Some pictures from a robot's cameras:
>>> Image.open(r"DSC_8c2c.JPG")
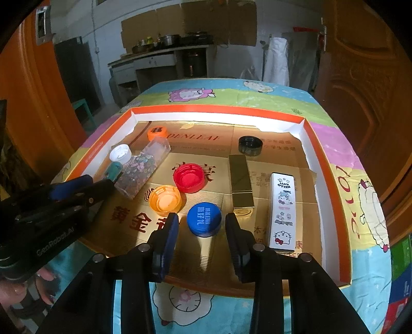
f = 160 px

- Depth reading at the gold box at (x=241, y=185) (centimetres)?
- 13.7 centimeters, roughly.
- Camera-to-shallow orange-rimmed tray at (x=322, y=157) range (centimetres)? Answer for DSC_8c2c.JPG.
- That's 14.6 centimeters.
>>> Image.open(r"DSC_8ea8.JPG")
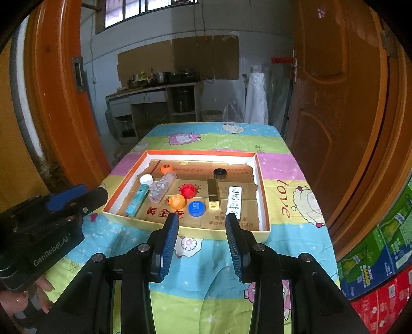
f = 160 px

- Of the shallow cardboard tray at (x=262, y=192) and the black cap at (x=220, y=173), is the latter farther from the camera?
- yes
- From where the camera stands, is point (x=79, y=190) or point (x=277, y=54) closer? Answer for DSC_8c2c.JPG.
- Going with point (x=79, y=190).
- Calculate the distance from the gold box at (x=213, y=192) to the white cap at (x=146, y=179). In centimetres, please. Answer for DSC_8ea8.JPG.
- That's roughly 15.9 centimeters.
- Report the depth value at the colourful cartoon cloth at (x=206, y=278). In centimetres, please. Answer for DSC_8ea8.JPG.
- It's about 19.4 centimeters away.
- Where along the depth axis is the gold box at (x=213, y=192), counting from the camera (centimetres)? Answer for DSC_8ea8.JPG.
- 29.9 centimeters or so.
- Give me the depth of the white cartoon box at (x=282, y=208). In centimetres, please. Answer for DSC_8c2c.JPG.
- Somewhere near 12.6 centimeters.
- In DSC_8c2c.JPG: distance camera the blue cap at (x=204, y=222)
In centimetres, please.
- 12.4 centimeters.
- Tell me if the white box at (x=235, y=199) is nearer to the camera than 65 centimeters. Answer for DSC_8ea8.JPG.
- yes
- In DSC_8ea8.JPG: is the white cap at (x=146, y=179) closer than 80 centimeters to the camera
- yes
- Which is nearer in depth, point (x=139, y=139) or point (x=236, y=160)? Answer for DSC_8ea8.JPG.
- Point (x=236, y=160) is in front.
